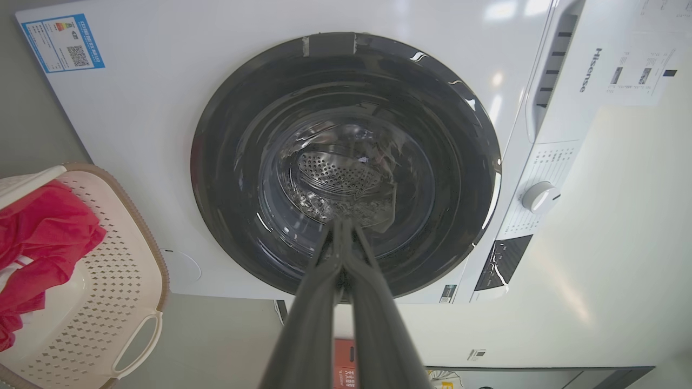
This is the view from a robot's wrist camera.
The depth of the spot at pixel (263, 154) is 16.3 inches.
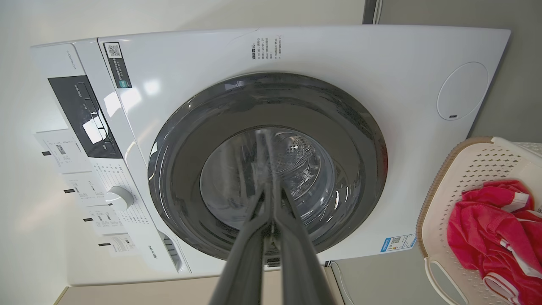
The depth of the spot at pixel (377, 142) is 14.3 inches.
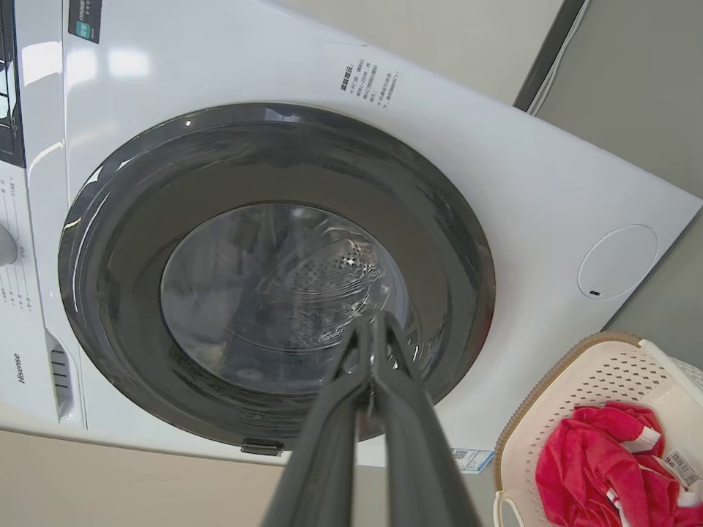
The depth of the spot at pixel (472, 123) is 13.5 inches.
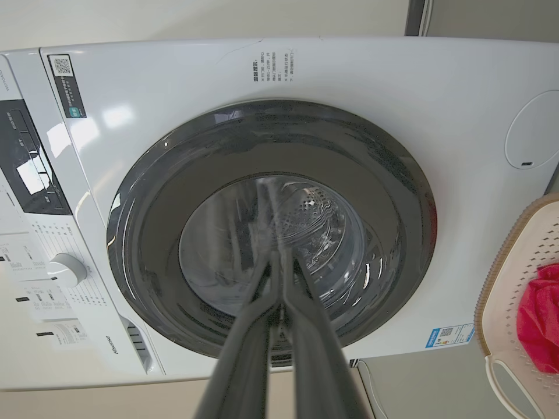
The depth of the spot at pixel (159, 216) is 14.9 inches.
